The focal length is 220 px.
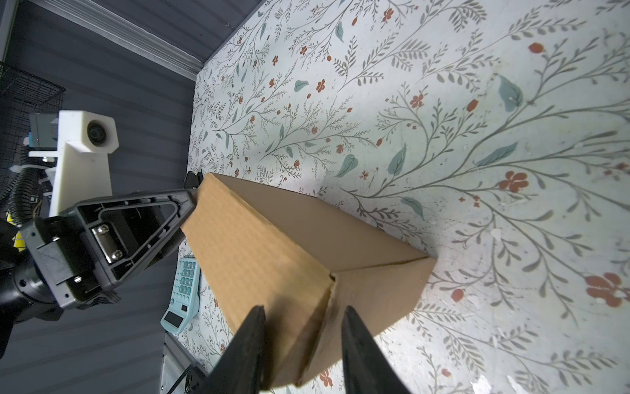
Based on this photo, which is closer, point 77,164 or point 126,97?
point 77,164

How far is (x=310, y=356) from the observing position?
9.4 cm

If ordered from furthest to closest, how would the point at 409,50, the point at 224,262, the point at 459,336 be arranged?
the point at 409,50, the point at 459,336, the point at 224,262

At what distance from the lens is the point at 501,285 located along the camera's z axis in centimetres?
16.6

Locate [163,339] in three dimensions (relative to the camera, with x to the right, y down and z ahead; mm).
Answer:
(-391, 389, 623)

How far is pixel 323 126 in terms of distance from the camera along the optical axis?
1.013 ft

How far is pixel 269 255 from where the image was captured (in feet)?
0.362

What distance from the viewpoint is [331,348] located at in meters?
0.102

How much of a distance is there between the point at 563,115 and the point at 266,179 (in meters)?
0.338

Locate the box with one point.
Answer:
[307, 218]

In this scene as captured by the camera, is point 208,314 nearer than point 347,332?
No

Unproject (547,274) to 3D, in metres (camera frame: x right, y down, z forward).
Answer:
(0.167, 0.053, 0.151)

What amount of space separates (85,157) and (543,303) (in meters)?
0.370

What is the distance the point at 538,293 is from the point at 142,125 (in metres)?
0.803

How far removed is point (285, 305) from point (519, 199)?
187 millimetres

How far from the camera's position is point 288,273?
0.099 m

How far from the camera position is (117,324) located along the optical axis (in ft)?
1.813

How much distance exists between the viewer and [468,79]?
196 millimetres
